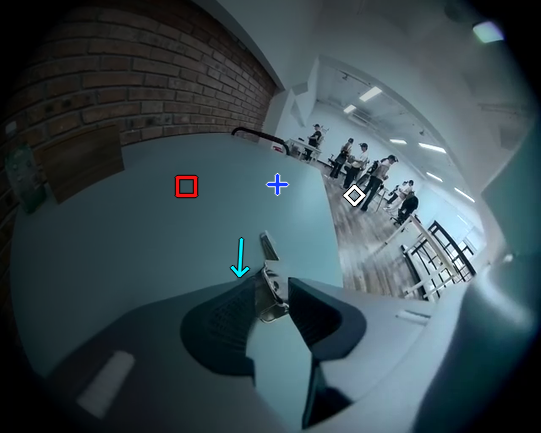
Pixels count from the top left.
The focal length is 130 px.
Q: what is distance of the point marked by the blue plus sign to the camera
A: Roughly 39.2 centimeters from the viewpoint.
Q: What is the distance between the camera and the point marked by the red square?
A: About 24.0 centimeters from the camera.
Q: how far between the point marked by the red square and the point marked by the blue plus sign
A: Straight line: 25.4 centimeters.
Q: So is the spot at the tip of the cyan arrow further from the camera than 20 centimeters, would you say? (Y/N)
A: N.
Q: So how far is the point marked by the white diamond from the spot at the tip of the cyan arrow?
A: ~450.0 centimeters
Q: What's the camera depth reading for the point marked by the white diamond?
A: Its depth is about 365.2 centimeters.
